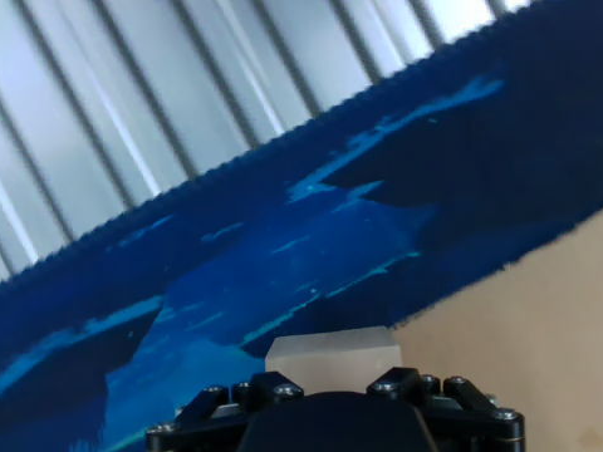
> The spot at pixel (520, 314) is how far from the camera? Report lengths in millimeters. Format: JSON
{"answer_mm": 315}
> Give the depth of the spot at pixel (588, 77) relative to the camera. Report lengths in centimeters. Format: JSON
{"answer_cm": 31.6}
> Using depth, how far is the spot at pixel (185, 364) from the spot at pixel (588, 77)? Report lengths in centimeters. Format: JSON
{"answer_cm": 28.3}
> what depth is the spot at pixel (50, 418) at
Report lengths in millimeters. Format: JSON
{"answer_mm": 336}
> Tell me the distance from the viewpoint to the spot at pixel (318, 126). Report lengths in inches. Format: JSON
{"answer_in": 12.8}
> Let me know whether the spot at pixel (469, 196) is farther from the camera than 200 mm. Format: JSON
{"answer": true}
